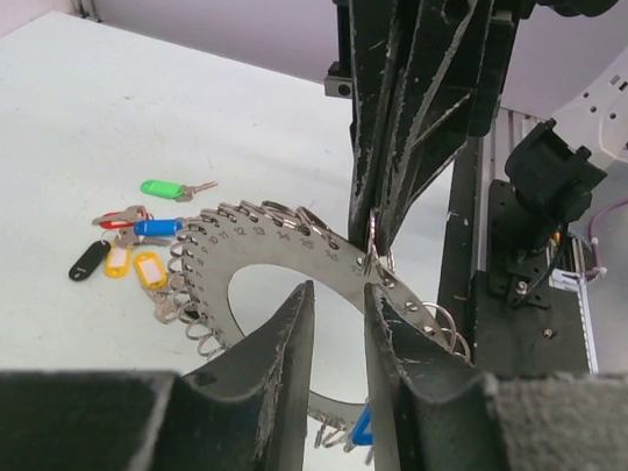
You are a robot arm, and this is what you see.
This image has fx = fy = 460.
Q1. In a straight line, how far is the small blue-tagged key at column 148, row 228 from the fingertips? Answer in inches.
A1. Something like 14.9 inches.

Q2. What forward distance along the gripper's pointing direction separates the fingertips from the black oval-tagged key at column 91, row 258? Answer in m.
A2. Approx. 0.183 metres.

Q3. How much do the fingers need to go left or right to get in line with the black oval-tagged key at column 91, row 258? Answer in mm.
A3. That's 242 millimetres to the left.

